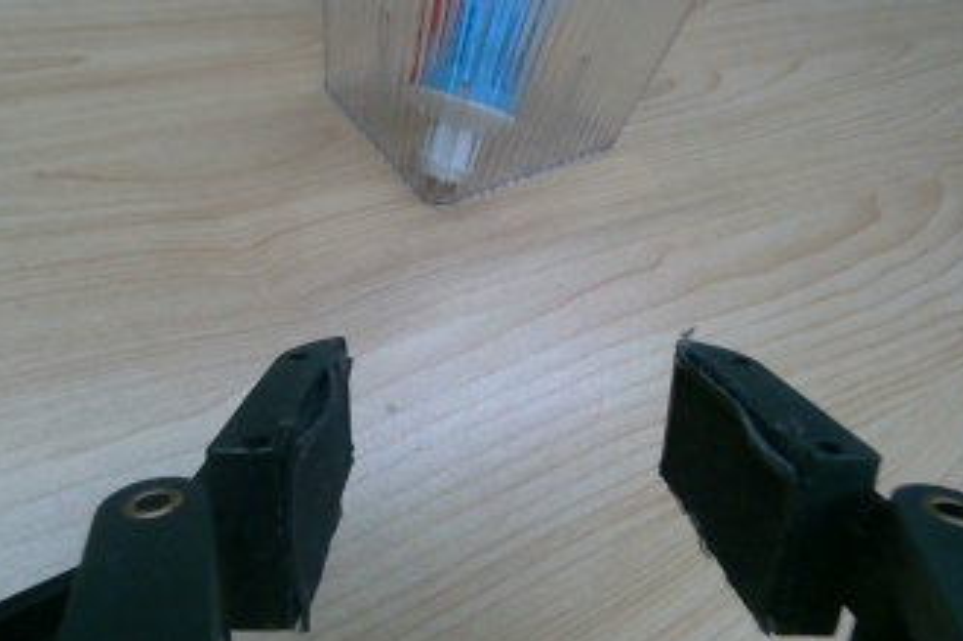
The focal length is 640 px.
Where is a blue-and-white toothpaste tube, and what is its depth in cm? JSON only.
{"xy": [481, 39], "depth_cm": 17.6}
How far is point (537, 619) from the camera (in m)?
0.156
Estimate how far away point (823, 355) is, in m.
0.227
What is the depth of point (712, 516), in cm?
8.7
